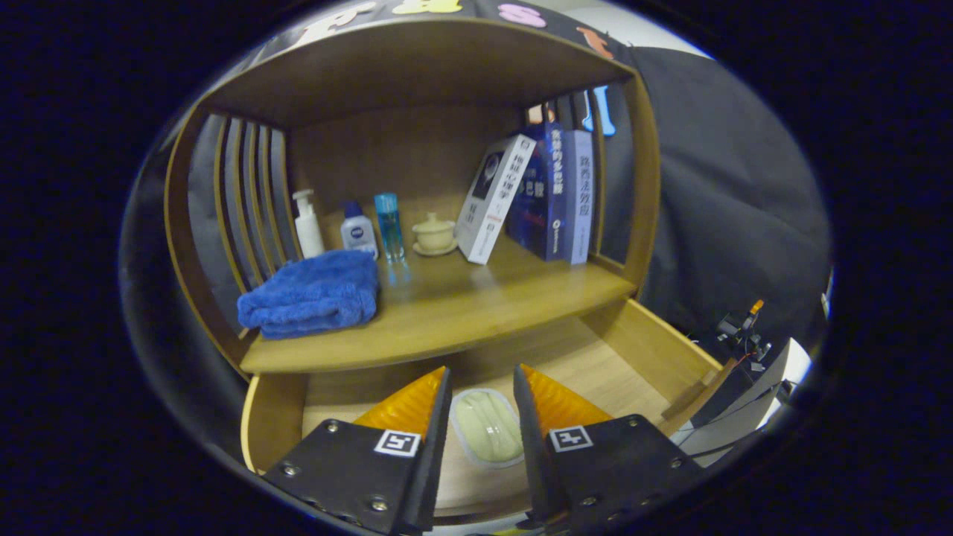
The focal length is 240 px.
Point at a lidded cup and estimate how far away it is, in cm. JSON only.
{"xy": [434, 235], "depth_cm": 41.4}
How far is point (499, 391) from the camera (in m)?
0.286
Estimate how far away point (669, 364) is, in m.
0.227
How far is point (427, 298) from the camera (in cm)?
30.3
